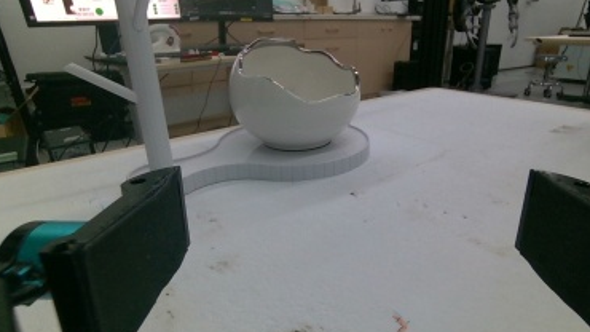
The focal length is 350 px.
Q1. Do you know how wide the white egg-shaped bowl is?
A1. approx. 12.3 centimetres

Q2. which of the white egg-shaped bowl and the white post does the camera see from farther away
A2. the white egg-shaped bowl

